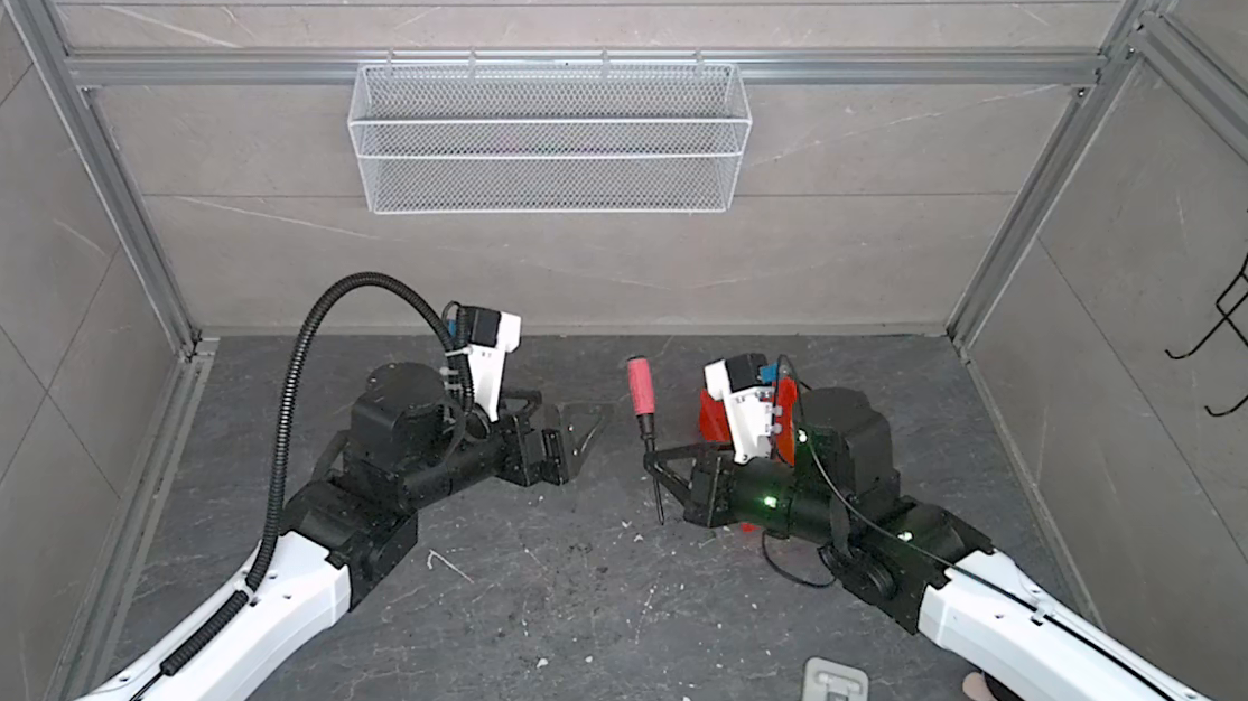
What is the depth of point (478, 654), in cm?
91.2
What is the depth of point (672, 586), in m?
0.968
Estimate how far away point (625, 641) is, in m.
0.925
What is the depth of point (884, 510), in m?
0.611
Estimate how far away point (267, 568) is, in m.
0.527
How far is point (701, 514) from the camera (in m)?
0.677
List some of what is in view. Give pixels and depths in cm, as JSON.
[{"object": "black wire hook rack", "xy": [1245, 315], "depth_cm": 78.9}]
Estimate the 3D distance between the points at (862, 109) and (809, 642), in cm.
64.3
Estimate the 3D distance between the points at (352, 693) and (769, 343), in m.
0.769
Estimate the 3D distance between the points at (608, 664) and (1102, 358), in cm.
70.4
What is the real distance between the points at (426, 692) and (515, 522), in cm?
23.5
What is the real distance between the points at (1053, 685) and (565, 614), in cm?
54.4
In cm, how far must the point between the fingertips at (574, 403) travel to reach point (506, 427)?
10.8
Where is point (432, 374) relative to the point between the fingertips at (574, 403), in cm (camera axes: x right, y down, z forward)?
-11.0, -2.2, -14.6
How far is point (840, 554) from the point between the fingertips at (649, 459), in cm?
22.3
